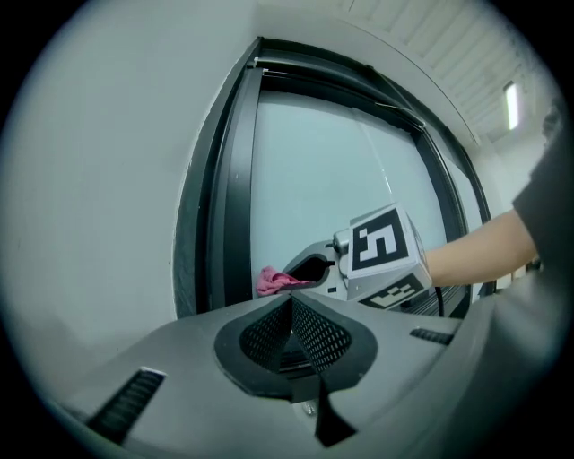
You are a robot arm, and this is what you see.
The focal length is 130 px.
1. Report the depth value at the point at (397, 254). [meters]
approx. 0.087 m
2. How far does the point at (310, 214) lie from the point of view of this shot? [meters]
approx. 0.277 m
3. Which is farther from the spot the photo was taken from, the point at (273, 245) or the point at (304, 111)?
the point at (304, 111)
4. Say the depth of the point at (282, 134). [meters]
approx. 0.317 m
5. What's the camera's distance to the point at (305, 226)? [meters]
approx. 0.269 m
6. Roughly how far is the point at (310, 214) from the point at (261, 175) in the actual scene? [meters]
approx. 0.135 m
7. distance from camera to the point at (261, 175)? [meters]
approx. 0.276 m
